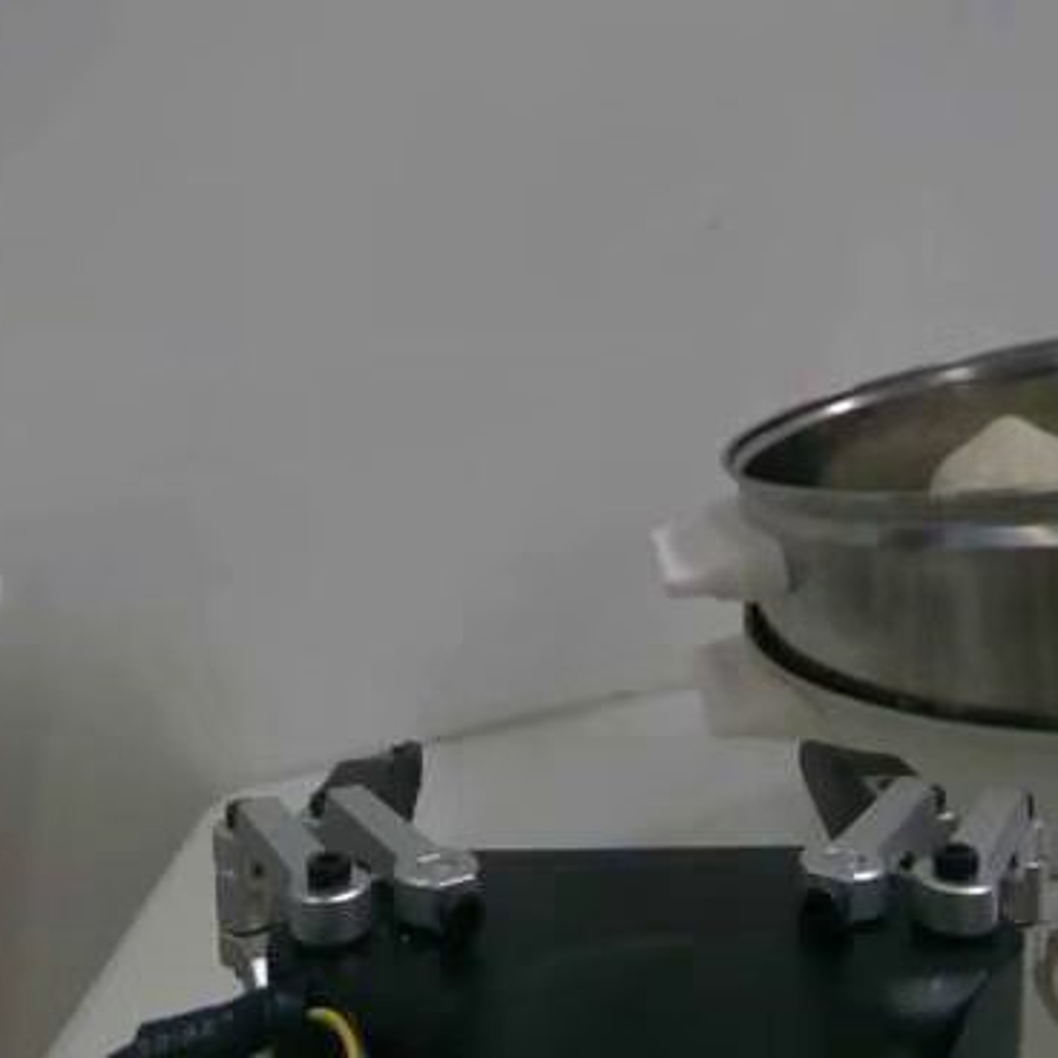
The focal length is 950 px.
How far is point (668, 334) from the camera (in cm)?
67.0
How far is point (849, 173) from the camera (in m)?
0.65
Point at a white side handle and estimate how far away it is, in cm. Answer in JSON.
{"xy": [717, 556], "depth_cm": 35.7}
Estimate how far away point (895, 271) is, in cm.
66.3
